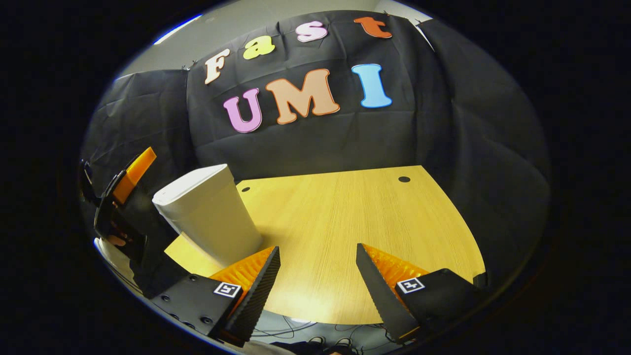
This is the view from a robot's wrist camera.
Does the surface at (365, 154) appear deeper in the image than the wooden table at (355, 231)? yep
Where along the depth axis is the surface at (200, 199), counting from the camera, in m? 0.257
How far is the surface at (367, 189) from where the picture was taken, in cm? 62.8
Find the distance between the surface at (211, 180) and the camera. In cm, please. 27.9
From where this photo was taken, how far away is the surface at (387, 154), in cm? 80.9
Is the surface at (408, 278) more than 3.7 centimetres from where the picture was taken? yep
